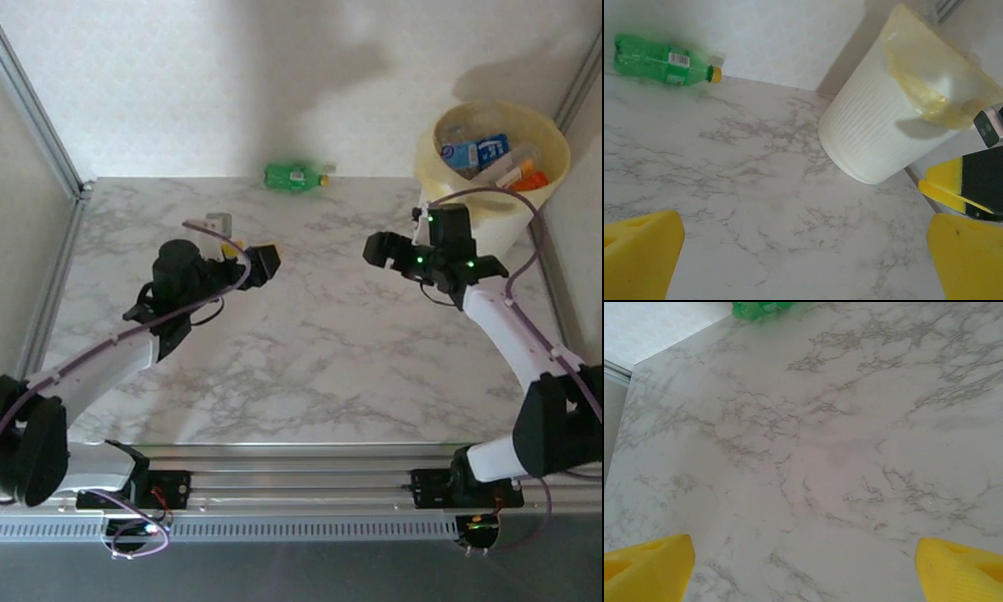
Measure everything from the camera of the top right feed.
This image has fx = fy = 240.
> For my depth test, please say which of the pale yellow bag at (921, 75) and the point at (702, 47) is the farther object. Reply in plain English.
That would be the point at (702, 47).
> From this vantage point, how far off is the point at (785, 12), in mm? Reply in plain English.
Looks like 469 millimetres.
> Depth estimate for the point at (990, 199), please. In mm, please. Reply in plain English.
It's 203 millimetres away.
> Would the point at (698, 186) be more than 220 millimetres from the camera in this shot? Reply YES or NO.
YES
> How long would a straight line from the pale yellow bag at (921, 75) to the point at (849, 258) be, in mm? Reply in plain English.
They're about 310 millimetres apart.
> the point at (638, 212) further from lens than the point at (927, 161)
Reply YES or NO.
NO
